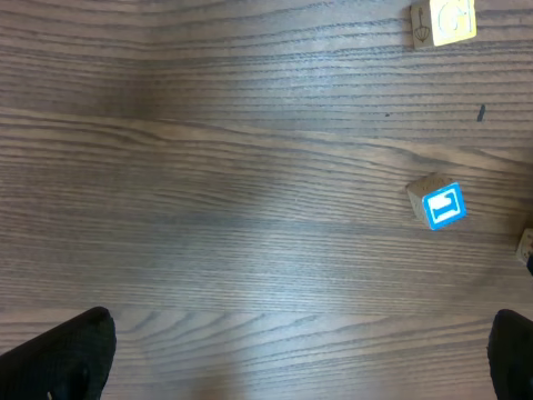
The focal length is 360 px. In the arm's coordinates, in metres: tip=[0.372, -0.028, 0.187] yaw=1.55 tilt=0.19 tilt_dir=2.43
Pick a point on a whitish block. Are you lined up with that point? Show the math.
Whitish block: at (442, 17)
Going straight down, the gripper lands at: (264, 167)
Error right in the image ~ 0.115 m
Error up in the image ~ 0.105 m
Image right, in the arm's axes = (cos(yaw), sin(yaw)) = (cos(1.55), sin(1.55)) = (0.021, 1.000)
Image up, in the arm's axes = (-sin(yaw), cos(yaw)) = (-1.000, 0.021)
Move = error right * image right + error up * image up = 0.115 * (0.021, 1.000) + 0.105 * (-1.000, 0.021) = (-0.103, 0.117) m
Goal = tip + move = (0.372, -0.028) + (-0.103, 0.117) = (0.269, 0.089) m
Length of the move = sqrt((-0.103)**2 + 0.117**2) = 0.156 m
Lined up (within 0.02 m)? 0.156 >= 0.02, so no
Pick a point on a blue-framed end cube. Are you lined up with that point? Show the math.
Blue-framed end cube: at (444, 205)
Going straight down, the gripper lands at: (264, 167)
Error right in the image ~ 0.136 m
Error up in the image ~ -0.024 m
Image right, in the arm's axes = (cos(yaw), sin(yaw)) = (cos(1.55), sin(1.55)) = (0.021, 1.000)
Image up, in the arm's axes = (-sin(yaw), cos(yaw)) = (-1.000, 0.021)
Move = error right * image right + error up * image up = 0.136 * (0.021, 1.000) + (-0.024) * (-1.000, 0.021) = (0.027, 0.135) m
Goal = tip + move = (0.372, -0.028) + (0.027, 0.135) = (0.399, 0.107) m
Length of the move = sqrt(0.027**2 + 0.135**2) = 0.138 m
Lined up (within 0.02 m)? 0.138 >= 0.02, so no
